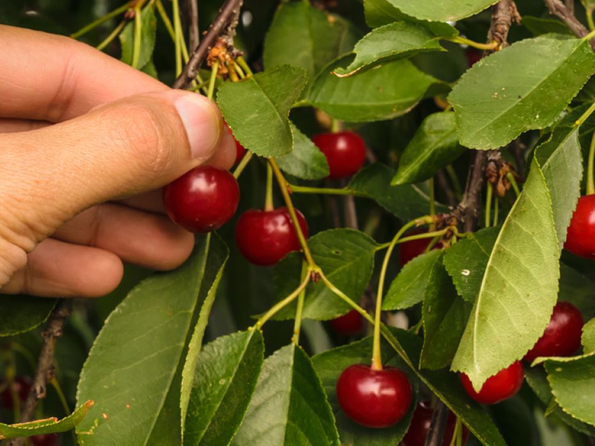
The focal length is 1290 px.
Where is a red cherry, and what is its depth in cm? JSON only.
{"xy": [374, 394], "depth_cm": 34.1}
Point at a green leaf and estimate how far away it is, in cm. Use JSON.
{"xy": [513, 286], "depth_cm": 31.4}
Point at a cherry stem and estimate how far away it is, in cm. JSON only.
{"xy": [381, 285], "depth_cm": 36.3}
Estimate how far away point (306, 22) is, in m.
0.448
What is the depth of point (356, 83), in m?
0.396
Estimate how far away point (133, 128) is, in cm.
34.9
